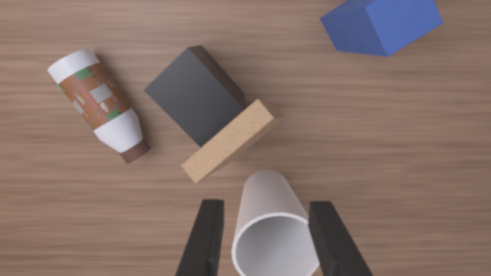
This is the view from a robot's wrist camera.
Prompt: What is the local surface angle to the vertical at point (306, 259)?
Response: 6 deg

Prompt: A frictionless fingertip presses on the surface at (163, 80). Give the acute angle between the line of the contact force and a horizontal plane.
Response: 90 deg

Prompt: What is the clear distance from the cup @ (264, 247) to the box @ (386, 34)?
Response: 5.3 inches

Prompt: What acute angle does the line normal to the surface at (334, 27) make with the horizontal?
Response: 0 deg

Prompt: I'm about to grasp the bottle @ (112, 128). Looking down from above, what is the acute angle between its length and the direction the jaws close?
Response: 60 deg

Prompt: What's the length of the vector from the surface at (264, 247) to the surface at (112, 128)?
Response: 7.5 inches

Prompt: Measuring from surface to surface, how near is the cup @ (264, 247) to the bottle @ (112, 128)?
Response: 4.3 inches

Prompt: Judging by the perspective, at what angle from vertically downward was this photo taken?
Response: 18 deg

